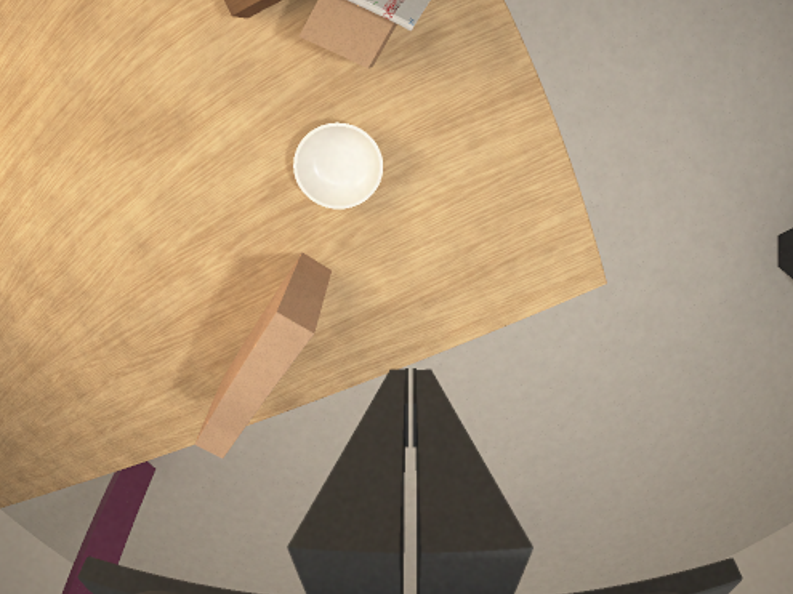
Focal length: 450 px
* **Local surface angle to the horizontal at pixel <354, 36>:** 0 deg
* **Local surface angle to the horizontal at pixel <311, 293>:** 90 deg
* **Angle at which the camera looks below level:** 59 deg
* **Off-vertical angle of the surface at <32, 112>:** 90 deg
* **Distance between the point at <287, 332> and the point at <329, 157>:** 16.7 cm
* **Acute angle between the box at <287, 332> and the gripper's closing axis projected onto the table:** 53 deg
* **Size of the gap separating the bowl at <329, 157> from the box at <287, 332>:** 6.5 cm
